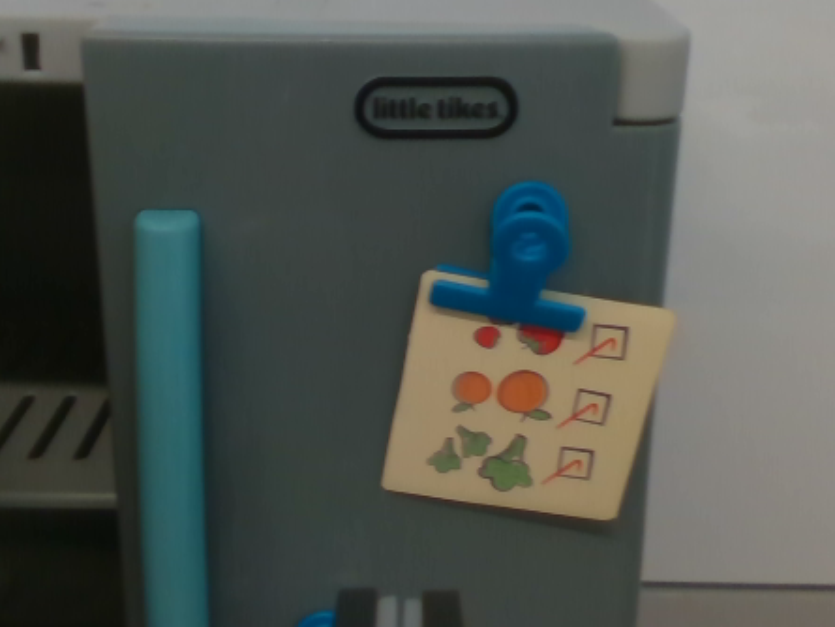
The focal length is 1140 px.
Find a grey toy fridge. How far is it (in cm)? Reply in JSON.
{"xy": [648, 59], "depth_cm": 34.0}
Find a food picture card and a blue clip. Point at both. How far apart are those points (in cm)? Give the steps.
Food picture card: at (531, 404), depth ≈ 36.3 cm
Blue clip: at (518, 254), depth ≈ 34.0 cm
Difference in the image plane ≈ 4.8 cm
Depth difference = 36.3 − 34.0 = 2.3 cm
Total distance = √(difference in the image plane² + depth difference²) = √(4.8² + 2.3²) = 5.3 cm
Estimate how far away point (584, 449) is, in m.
0.368
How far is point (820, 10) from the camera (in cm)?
56.9
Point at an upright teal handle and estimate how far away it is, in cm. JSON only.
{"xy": [169, 436], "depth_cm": 35.4}
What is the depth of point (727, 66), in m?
0.577
